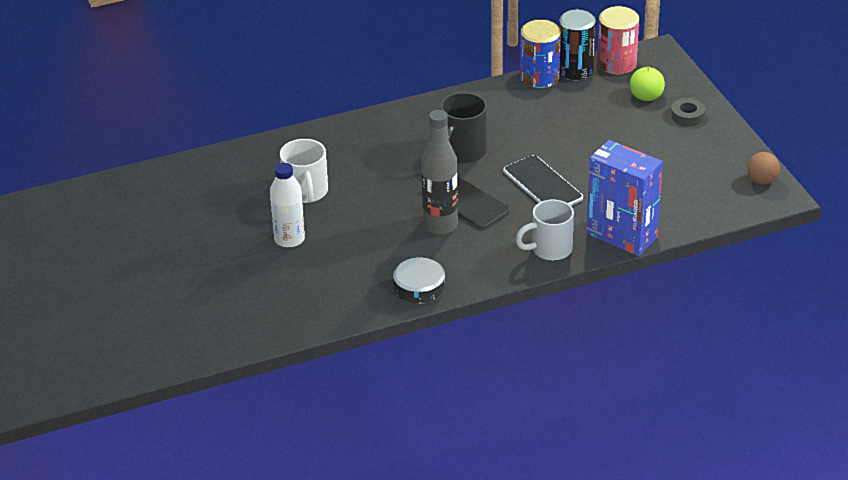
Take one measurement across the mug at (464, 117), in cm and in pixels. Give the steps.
True span ≈ 12.6 cm
Endpoints: (464, 92), (464, 162)
Span in pixels = 162 - 92 = 70 px
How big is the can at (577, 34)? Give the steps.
True span ≈ 13.2 cm
Endpoints: (577, 10), (577, 80)
Span in pixels = 80 - 10 = 70 px
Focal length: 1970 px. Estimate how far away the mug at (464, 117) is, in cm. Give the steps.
Depth = focal length · true span / span in pixels = 1970 · 12.6 / 70 = 354.6 cm
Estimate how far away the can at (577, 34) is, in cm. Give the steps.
Depth = focal length · true span / span in pixels = 1970 · 13.2 / 70 = 371.5 cm
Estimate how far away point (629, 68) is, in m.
3.722
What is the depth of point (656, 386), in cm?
437.9
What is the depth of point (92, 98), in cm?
526.6
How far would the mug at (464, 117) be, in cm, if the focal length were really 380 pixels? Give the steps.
Depth = focal length · true span / span in pixels = 380 · 12.6 / 70 = 68.4 cm
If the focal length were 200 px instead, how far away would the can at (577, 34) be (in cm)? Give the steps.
Depth = focal length · true span / span in pixels = 200 · 13.2 / 70 = 37.7 cm
